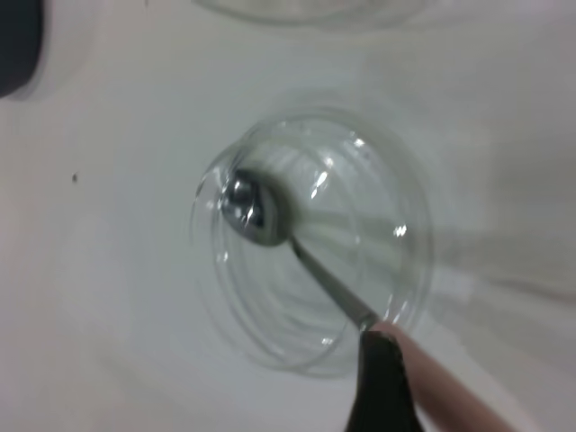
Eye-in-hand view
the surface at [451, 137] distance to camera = 15.7 centimetres
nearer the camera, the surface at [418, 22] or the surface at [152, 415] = The surface at [418, 22]
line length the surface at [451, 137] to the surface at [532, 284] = 4.6 centimetres
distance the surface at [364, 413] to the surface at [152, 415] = 20.6 centimetres
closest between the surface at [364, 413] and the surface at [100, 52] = The surface at [364, 413]
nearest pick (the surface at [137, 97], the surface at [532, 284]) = The surface at [532, 284]
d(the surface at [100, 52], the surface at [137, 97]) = 3.6 centimetres
